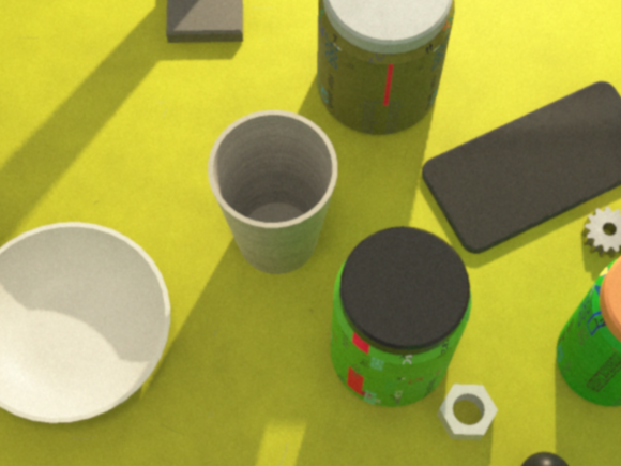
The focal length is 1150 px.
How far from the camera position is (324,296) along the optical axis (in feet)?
2.530

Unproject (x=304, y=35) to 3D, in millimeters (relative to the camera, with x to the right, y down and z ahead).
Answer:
(-4, -145, 846)

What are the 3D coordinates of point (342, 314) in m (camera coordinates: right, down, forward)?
(0.018, 0.046, 0.649)

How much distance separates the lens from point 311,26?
849 mm

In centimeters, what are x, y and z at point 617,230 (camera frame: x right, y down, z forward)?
(20.9, -0.1, 77.5)

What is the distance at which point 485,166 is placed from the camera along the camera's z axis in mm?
798

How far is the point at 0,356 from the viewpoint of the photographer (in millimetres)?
744

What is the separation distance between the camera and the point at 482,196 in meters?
0.790

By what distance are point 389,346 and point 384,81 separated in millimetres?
196

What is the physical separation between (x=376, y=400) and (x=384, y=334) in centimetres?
11.1

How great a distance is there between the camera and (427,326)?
2.061 ft

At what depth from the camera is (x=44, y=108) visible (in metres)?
0.823

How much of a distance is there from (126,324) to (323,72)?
0.701ft

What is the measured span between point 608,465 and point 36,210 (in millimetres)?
418

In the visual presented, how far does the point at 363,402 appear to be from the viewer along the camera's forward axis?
2.442ft

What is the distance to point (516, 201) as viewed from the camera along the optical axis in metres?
0.788

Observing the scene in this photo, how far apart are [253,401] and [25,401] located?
144mm
